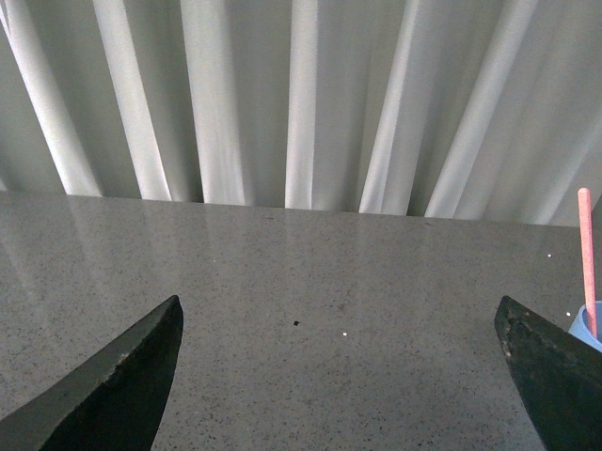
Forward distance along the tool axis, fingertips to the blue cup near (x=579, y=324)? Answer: 7 in in the pointing direction.
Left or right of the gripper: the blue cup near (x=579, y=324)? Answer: Should be right.
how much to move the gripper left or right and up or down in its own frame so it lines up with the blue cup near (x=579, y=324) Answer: Shift 10 in to the right and 7 in down.
